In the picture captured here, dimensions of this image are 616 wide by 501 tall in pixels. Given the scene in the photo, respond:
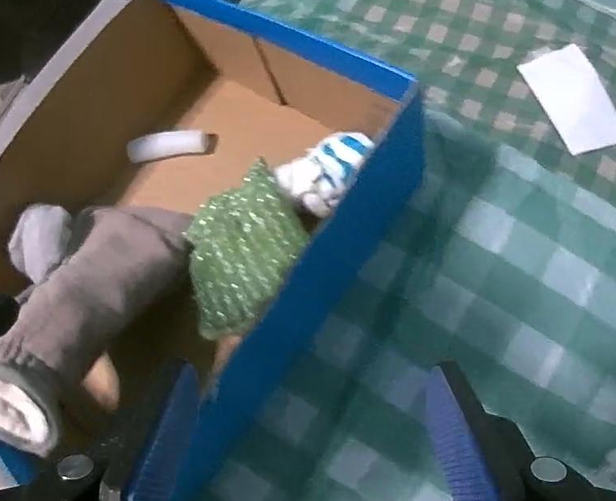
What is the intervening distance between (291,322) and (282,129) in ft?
0.57

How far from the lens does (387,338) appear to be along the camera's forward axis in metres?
0.31

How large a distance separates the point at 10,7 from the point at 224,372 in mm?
870

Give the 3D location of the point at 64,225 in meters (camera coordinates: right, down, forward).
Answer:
(-0.173, -0.017, 0.325)

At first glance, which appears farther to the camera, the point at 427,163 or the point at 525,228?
the point at 427,163

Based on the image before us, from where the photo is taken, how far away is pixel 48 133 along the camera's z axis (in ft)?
1.04

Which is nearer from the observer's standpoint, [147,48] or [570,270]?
[570,270]

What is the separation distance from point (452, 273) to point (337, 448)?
0.438 ft

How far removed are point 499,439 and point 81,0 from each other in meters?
1.05

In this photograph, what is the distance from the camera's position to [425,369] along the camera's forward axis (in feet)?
0.98

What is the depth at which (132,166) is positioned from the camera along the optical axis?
394 millimetres

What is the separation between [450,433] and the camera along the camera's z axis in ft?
0.32

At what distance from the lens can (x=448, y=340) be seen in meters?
0.30

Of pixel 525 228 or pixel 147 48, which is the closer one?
pixel 525 228

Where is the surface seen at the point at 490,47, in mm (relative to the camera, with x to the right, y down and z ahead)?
(301, -335, 737)

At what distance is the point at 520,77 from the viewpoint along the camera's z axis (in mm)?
703

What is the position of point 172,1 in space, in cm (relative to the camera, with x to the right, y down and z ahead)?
(-10.0, -18.3, 32.5)

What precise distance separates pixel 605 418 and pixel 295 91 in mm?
306

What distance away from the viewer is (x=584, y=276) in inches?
11.49

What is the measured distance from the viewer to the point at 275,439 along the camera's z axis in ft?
1.00

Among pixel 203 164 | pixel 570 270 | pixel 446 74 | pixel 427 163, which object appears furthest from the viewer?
pixel 446 74

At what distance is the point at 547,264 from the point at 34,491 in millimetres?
310

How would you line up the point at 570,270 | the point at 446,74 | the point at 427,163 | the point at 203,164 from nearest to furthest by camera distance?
the point at 570,270 → the point at 427,163 → the point at 203,164 → the point at 446,74
